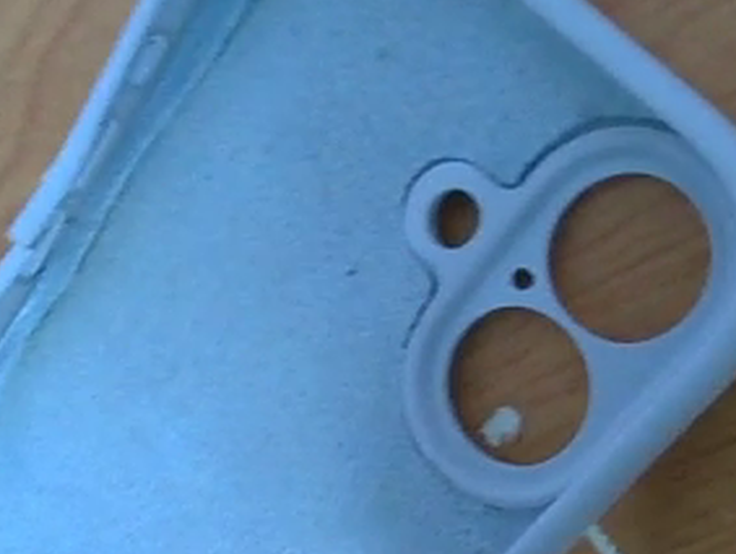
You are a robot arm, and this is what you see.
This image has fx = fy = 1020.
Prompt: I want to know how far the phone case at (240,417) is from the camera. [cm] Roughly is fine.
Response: 12 centimeters

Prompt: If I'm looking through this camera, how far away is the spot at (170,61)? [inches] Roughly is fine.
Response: 5 inches

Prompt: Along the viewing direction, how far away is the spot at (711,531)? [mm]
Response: 97 millimeters

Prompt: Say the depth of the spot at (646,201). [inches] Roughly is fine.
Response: 4 inches

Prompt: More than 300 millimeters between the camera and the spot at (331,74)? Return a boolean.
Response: False

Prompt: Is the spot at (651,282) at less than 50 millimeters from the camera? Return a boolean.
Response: False

